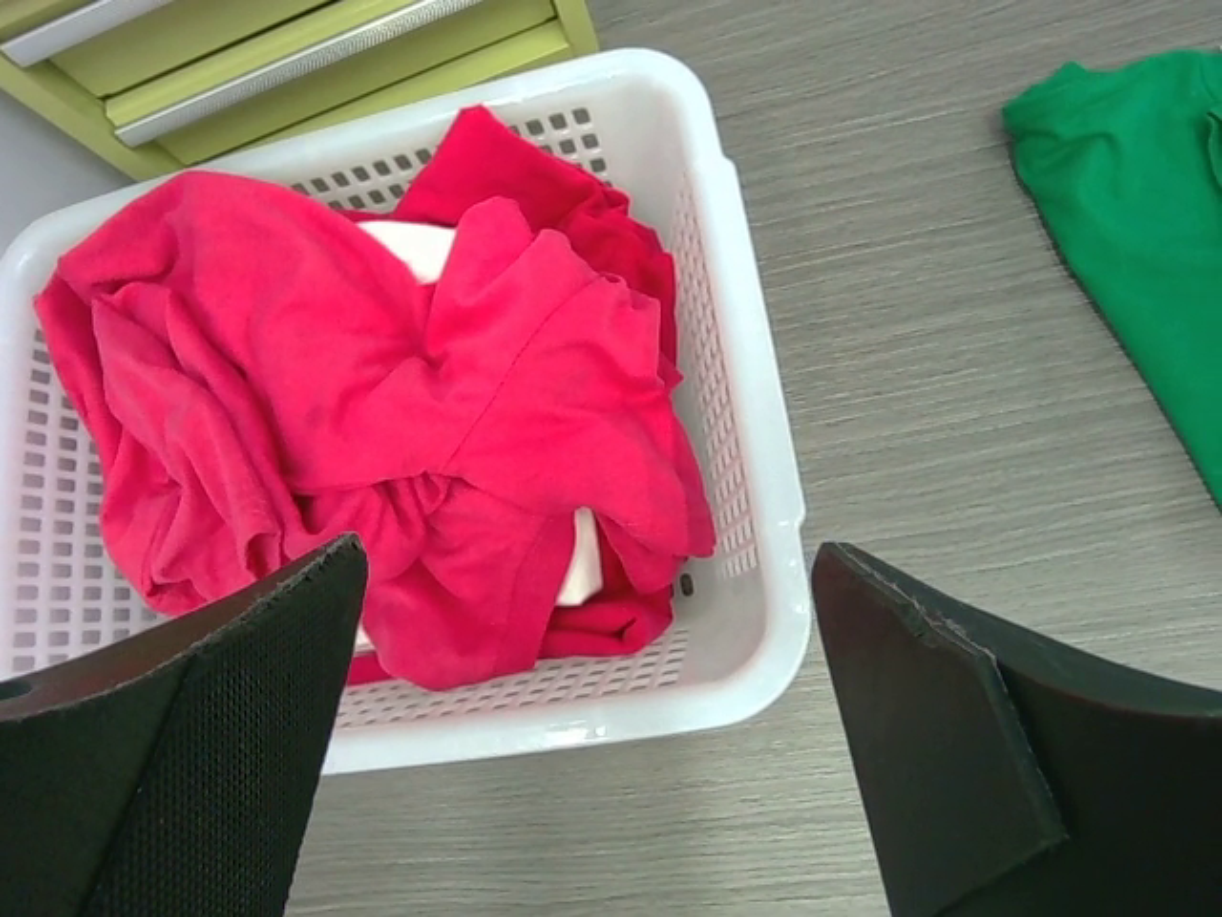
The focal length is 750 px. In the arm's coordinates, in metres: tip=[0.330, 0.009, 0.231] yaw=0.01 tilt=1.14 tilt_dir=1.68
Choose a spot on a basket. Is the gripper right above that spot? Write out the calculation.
Basket: at (621, 113)
Going straight down, the gripper lands at: (700, 610)
Gap right in the picture ~ -0.017 m
Gap up in the picture ~ 0.201 m
Picture right, in the arm's axes = (cos(yaw), sin(yaw)) = (cos(0.01), sin(0.01)) = (1.000, 0.010)
Picture up, in the arm's axes = (-sin(yaw), cos(yaw)) = (-0.010, 1.000)
Move = gap right * picture right + gap up * picture up = -0.017 * (1.000, 0.010) + 0.201 * (-0.010, 1.000) = (-0.019, 0.201) m
New position = tip + move = (0.330, 0.009) + (-0.019, 0.201) = (0.311, 0.210) m
Distance to move = sqrt((-0.019)**2 + 0.201**2) = 0.202 m
Lined up (within 0.02 m)? 0.202 >= 0.02, so no
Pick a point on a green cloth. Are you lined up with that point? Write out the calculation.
Green cloth: at (1117, 148)
Going straight down, the gripper lands at: (700, 610)
Gap right in the picture ~ 0.198 m
Gap up in the picture ~ 0.200 m
Picture right, in the arm's axes = (cos(yaw), sin(yaw)) = (cos(0.01), sin(0.01)) = (1.000, 0.010)
Picture up, in the arm's axes = (-sin(yaw), cos(yaw)) = (-0.010, 1.000)
Move = gap right * picture right + gap up * picture up = 0.198 * (1.000, 0.010) + 0.200 * (-0.010, 1.000) = (0.196, 0.202) m
New position = tip + move = (0.330, 0.009) + (0.196, 0.202) = (0.526, 0.211) m
Distance to move = sqrt(0.196**2 + 0.202**2) = 0.281 m
Lined up (within 0.02 m)? 0.281 >= 0.02, so no
